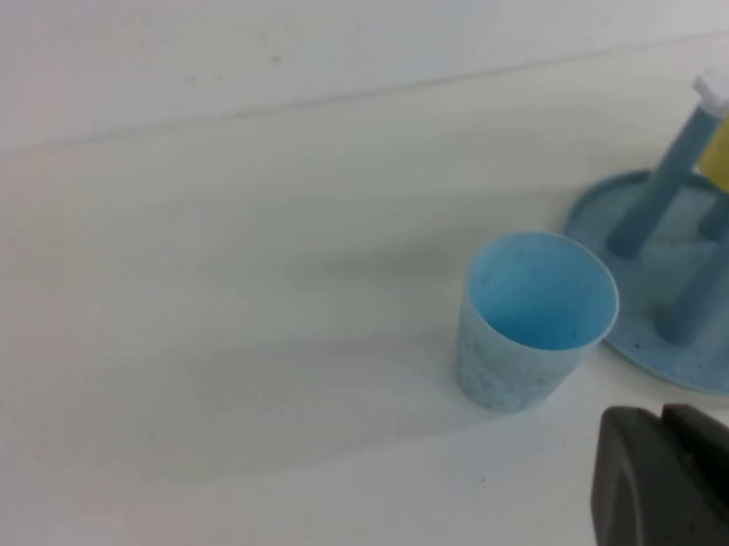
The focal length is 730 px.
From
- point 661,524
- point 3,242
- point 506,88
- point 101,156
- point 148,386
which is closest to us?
point 661,524

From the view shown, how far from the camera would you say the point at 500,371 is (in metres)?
0.38

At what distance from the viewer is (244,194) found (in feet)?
1.78

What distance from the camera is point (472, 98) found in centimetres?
63.4

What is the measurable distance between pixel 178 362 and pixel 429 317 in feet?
0.53

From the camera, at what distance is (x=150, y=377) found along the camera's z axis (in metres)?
0.44

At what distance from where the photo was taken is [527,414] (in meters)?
0.43

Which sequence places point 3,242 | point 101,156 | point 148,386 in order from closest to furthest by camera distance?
point 148,386
point 3,242
point 101,156

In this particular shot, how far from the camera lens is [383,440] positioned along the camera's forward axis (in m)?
0.42

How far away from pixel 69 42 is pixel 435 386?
0.34 metres

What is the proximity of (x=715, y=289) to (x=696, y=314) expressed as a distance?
24 mm

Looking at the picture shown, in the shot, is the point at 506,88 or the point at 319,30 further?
the point at 506,88

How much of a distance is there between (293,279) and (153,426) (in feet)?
0.44

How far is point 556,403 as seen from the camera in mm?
438

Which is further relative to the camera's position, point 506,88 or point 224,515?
point 506,88

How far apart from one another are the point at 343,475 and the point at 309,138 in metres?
0.29

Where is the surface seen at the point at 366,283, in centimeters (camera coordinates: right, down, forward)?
(0.1, 0.7, 49.3)

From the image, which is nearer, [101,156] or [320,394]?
[320,394]

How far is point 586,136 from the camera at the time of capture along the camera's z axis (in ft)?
1.99

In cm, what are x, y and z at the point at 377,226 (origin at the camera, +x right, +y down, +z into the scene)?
(0.9, -3.3, 52.8)

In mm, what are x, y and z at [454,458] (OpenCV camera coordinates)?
(51, 105, 413)

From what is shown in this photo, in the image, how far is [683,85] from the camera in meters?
0.66
